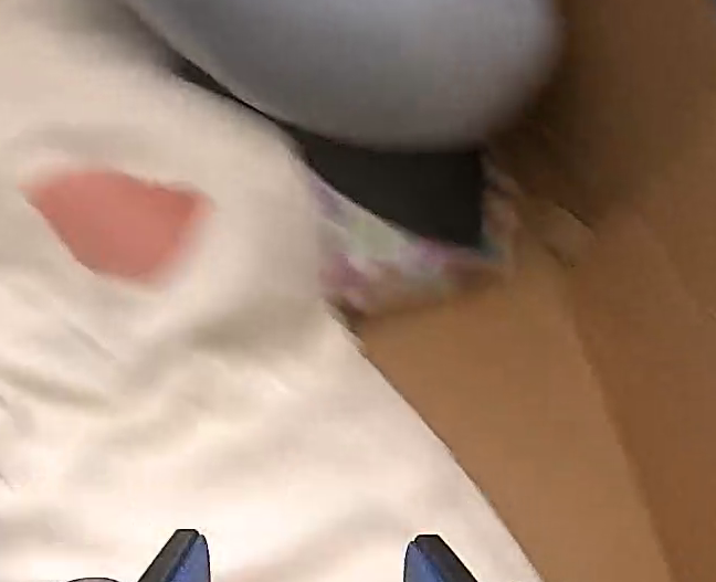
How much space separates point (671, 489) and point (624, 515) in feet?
0.143

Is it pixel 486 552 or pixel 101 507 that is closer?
pixel 101 507

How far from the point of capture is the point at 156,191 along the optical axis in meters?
0.371

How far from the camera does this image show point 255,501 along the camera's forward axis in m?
0.350

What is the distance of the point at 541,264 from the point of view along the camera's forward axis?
54.1cm

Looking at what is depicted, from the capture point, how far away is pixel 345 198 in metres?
0.421

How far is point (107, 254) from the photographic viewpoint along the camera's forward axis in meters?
0.359

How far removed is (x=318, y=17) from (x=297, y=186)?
0.271ft

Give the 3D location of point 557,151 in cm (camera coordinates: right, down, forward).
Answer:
(13.7, -9.7, 55.3)

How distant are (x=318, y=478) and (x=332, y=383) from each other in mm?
50

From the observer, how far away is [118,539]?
31.8 centimetres

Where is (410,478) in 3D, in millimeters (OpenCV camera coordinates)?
(26, 91, 392)

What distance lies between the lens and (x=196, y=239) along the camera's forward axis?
1.220ft

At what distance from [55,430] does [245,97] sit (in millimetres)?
180

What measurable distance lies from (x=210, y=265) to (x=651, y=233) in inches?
11.02

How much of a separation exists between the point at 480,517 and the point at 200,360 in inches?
6.23

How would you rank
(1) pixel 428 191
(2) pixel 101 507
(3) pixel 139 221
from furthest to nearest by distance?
(1) pixel 428 191, (3) pixel 139 221, (2) pixel 101 507

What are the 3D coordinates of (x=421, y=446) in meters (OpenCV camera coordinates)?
(0.032, 0.077, 0.406)

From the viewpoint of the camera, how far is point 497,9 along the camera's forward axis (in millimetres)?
412

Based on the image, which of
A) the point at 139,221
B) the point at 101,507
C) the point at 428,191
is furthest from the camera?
the point at 428,191

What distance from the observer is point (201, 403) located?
0.367 meters

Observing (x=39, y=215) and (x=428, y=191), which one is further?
(x=428, y=191)

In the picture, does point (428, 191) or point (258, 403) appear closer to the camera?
point (258, 403)
